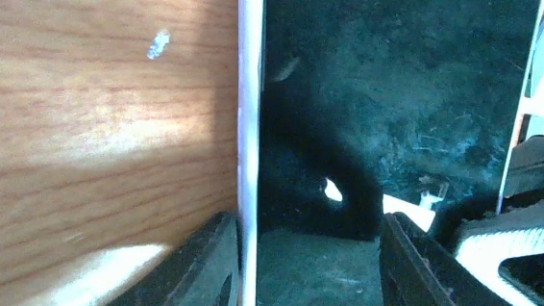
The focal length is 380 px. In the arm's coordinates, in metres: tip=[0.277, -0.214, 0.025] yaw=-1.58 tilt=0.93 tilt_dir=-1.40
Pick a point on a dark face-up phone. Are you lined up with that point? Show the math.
Dark face-up phone: pixel (398, 26)
Spot straight below the gripper: (300, 231)
Gap right in the picture ≈ 0.023 m
Gap up in the picture ≈ 0.051 m
Picture right, in the arm's axes = (cos(yaw), sin(yaw)) = (cos(-1.58), sin(-1.58)) = (-0.009, -1.000)
Picture up, in the arm's axes = (-sin(yaw), cos(yaw)) = (1.000, -0.009)
Move = gap right × picture right + gap up × picture up = 0.023 × (-0.009, -1.000) + 0.051 × (1.000, -0.009) = (0.051, -0.023) m
Target = tip + move = (0.277, -0.214) + (0.051, -0.023) = (0.328, -0.237) m
Distance to move = √(0.051² + (-0.023)²) = 0.056 m
Lined up (within 0.02 m)? 0.056 ≥ 0.02, so no
